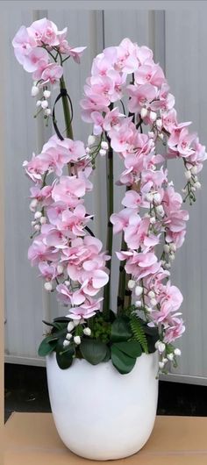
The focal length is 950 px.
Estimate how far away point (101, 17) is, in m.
3.001
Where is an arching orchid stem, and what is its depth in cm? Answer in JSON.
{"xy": [108, 227], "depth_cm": 250.6}
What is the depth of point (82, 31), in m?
3.031
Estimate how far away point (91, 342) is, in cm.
243.0
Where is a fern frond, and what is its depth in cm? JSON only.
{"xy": [139, 332], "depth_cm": 245.2}
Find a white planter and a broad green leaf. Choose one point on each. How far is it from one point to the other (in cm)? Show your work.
White planter: at (103, 406), depth ≈ 241.3 cm
Broad green leaf: at (130, 348), depth ≈ 242.4 cm
Difference across the image ≈ 16.0 cm
Depth difference = 242.4 - 241.3 = 1.1 cm
Total distance = sqrt(difference across the image^2 + depth difference^2) = sqrt(16.0^2 + 1.1^2) = 16.0 cm
